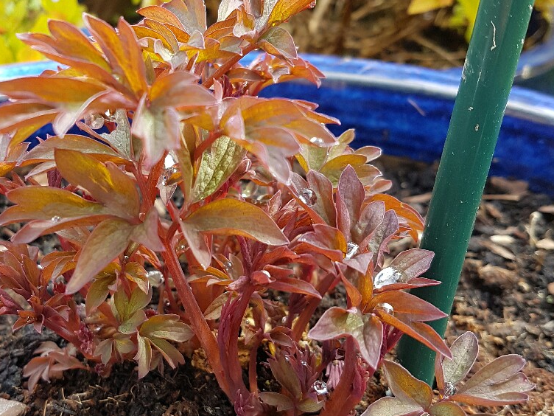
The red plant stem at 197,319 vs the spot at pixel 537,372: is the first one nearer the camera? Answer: yep
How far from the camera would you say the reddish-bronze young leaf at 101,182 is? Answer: ~27.9 centimetres
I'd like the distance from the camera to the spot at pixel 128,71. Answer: ~26.7 centimetres
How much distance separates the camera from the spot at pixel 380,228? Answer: ~30.0 centimetres
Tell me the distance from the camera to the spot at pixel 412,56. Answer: ~71.3 centimetres
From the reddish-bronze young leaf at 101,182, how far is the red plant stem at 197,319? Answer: ~6.3 centimetres
